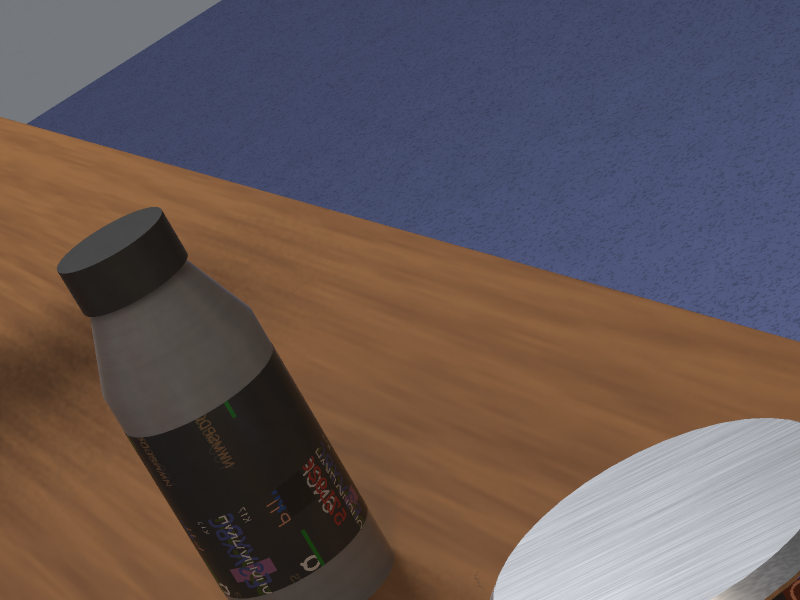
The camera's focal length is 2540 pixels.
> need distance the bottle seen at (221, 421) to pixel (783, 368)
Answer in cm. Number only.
14.3
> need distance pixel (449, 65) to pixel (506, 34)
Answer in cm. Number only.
10.1
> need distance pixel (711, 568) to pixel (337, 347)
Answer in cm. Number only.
34.0
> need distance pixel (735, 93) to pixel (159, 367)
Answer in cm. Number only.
262.2
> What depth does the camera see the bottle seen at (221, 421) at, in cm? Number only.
62.4
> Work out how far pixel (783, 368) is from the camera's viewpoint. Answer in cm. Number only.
64.5
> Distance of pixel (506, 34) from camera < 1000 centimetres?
yes
